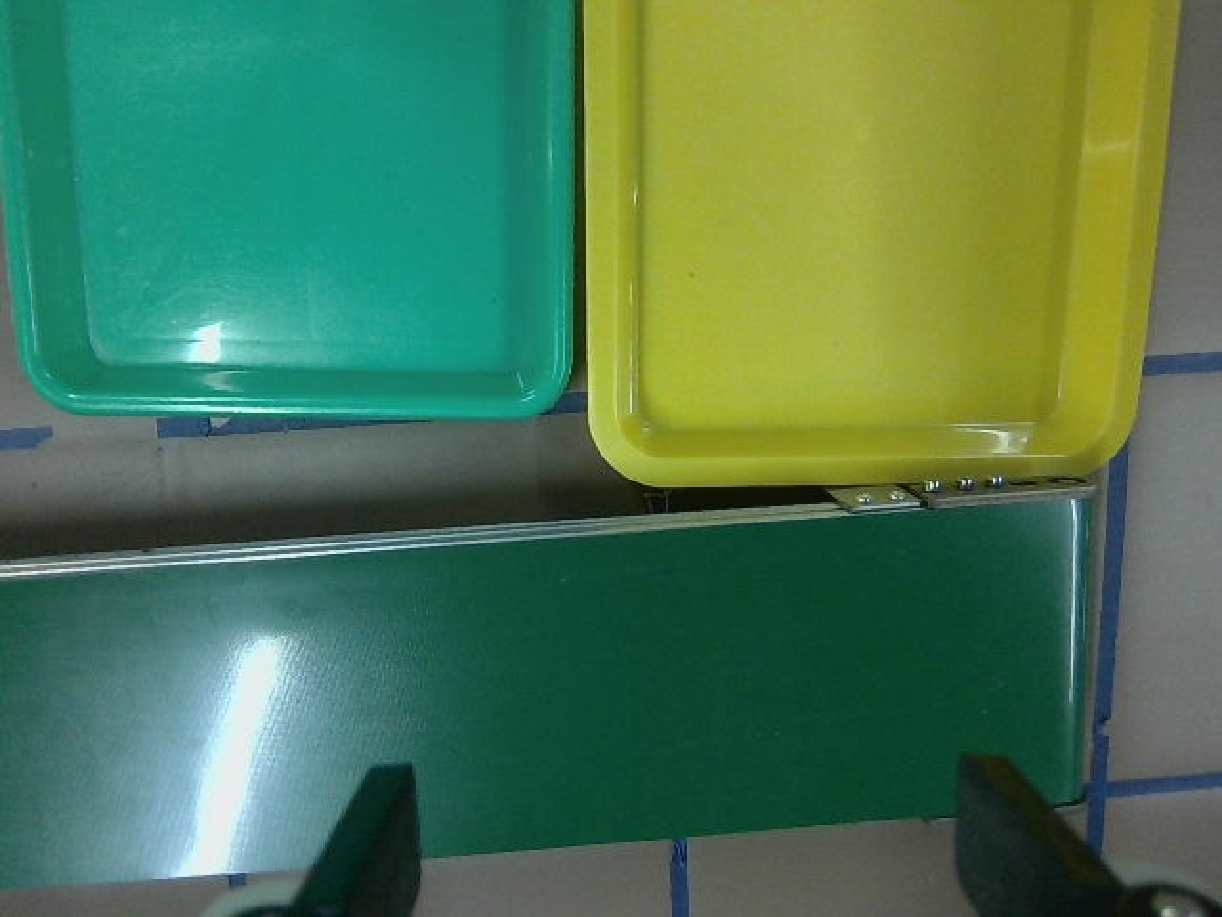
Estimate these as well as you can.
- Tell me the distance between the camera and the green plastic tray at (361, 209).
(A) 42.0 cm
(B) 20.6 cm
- A
